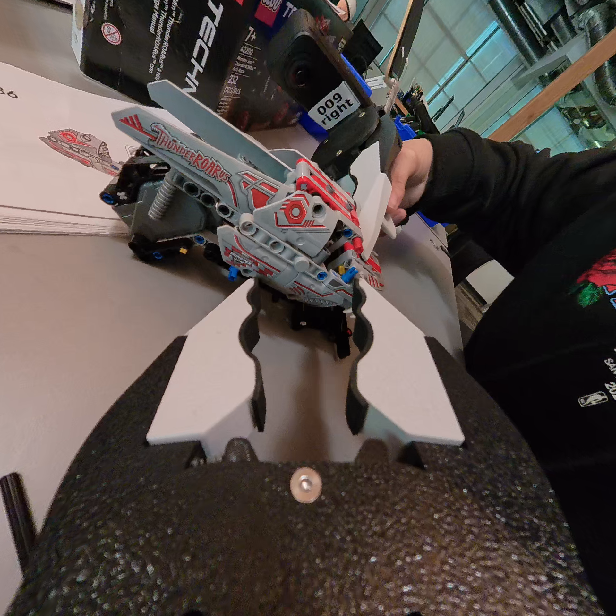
Taking depth into account, what's the distance between the grey spring seen at (161,200) and the black product box seen at (173,50)?
16.4 centimetres

the depth at the lego model seen at (266,230)?
12.7 centimetres

Which has more distance from the camera: the table seen at (66,316) or the black sleeve seen at (500,180)?
The black sleeve

how far away is the surface at (91,429) from the camera in this shot
10.4 centimetres

distance camera the open instruction booklet seen at (40,160)
14.6 centimetres

I need the actual distance from the surface at (91,429) to the open instruction booklet seen at (40,160), not the on-screen one.
15.2 centimetres

Give the depth of the black product box seen at (173,50) relative to the camera.
19.9 centimetres

Please give distance of the lego model seen at (266,230) from the black sleeve seen at (500,180).
36.1 centimetres

